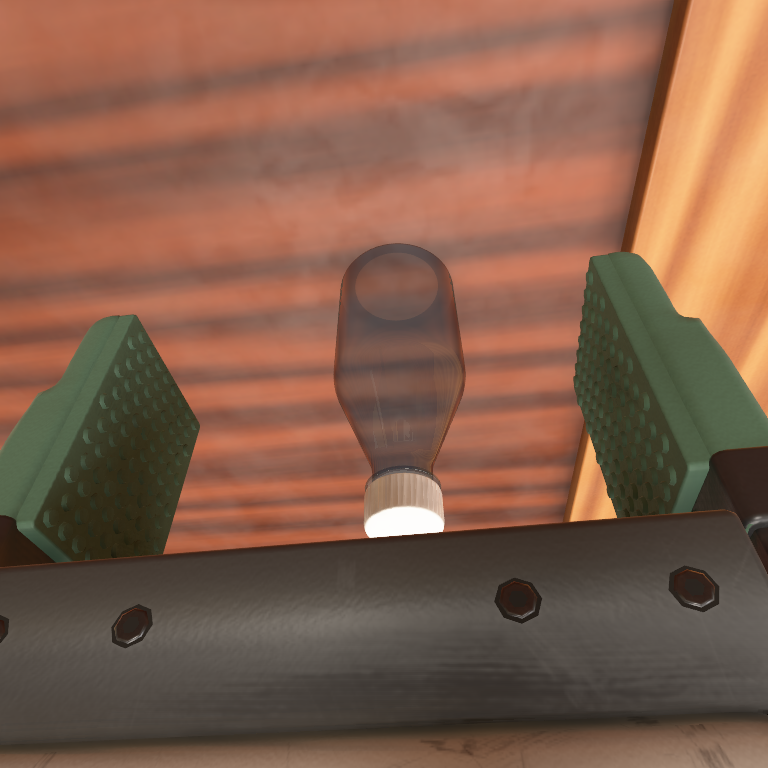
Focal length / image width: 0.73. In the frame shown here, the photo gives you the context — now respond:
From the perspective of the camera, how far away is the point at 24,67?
9.91 inches

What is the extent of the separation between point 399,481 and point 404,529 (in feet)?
0.065

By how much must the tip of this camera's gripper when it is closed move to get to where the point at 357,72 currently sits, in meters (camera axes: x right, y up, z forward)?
(-0.008, 0.131, 0.123)

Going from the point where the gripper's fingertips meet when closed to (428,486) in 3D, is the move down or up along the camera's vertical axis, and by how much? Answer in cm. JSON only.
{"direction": "down", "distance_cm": 4.8}

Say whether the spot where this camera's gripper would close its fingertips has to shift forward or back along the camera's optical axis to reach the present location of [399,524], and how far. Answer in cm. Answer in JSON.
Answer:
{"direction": "forward", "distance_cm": 9.2}

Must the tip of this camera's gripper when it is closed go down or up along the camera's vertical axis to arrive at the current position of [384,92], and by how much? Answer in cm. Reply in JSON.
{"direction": "up", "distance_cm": 12.6}

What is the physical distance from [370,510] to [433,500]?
25mm

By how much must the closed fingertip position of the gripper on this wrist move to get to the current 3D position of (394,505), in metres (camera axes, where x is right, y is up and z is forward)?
(0.008, -0.053, 0.084)

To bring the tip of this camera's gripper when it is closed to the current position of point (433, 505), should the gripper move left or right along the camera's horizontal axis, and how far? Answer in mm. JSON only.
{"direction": "right", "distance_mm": 23}

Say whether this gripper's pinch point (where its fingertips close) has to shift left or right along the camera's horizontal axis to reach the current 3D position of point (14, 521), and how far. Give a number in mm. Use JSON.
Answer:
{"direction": "left", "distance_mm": 53}

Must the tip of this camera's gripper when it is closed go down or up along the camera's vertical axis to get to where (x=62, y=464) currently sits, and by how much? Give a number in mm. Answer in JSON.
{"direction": "down", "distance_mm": 21}

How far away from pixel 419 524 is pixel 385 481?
2.1 centimetres

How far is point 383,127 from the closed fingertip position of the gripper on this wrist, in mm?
181

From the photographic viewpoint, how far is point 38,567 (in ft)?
0.237

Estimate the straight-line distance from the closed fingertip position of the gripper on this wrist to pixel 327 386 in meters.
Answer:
0.269

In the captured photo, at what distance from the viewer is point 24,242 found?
1.032 ft

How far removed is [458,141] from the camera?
0.276 m

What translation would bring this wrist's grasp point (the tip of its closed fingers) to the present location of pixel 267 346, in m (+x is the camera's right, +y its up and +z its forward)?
(-0.072, 0.017, 0.239)

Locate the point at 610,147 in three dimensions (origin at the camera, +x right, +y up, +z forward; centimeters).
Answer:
(11.1, 11.6, 27.8)

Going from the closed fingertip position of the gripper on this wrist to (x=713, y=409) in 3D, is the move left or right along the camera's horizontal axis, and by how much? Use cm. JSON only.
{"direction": "right", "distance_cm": 5.1}
